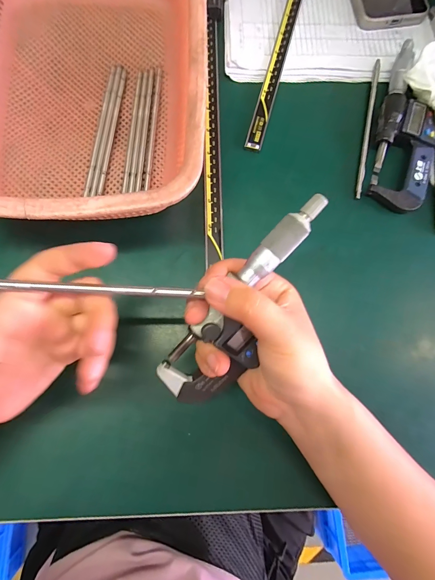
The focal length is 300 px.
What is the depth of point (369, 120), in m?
0.30
